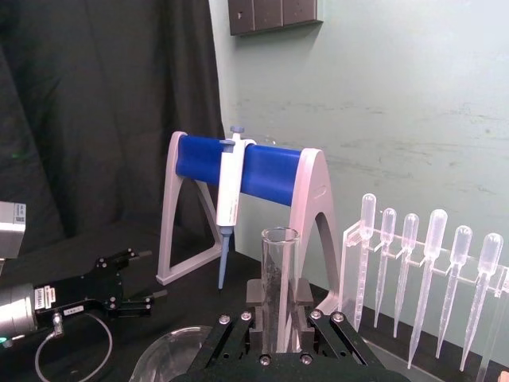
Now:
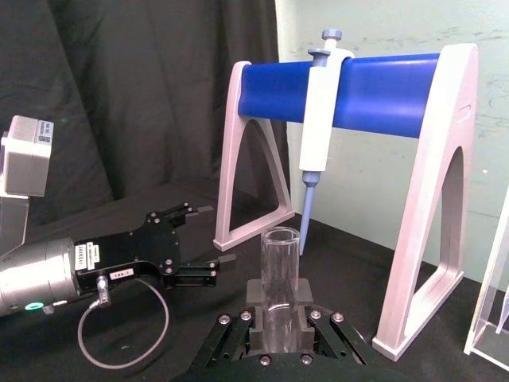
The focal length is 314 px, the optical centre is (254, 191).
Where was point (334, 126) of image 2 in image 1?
[241, 191]
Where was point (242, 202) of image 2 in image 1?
[185, 239]
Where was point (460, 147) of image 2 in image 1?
[321, 212]
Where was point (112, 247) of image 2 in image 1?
[66, 289]
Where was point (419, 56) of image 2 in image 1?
[291, 151]
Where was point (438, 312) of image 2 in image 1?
hidden
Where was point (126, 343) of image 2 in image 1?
[76, 368]
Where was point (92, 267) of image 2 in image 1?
[49, 306]
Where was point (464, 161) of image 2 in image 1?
[328, 220]
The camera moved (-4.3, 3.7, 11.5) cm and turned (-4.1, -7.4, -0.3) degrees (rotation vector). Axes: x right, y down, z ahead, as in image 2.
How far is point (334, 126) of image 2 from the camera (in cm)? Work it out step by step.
Match in image 1: (241, 191)
Lens distortion: small
Without the rotation = (241, 191) rotated by (4.1, 7.4, 0.3) degrees = (282, 168)
Parallax in x = 282 - 334 = -52 px
Pixels from centre = 282 - 254 = 28 px
Depth = (focal length × move right - pixels from centre × move ahead) / parallax = (314 × (-4.3) - 28 × 11.5) / (-52) = (-1350.2 - 322) / (-52) = -1672.2 / (-52) = 32.2 cm
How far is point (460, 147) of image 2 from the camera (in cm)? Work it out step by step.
Match in image 1: (321, 212)
Lens distortion: small
Without the rotation = (321, 212) rotated by (4.1, 7.4, 0.3) degrees = (365, 190)
Parallax in x = 365 - 460 = -95 px
Pixels from centre = 365 - 254 = 111 px
Depth = (focal length × move right - pixels from centre × move ahead) / parallax = (314 × (-4.3) - 111 × 11.5) / (-95) = (-1350.2 - 1276.5) / (-95) = -2626.7 / (-95) = 27.6 cm
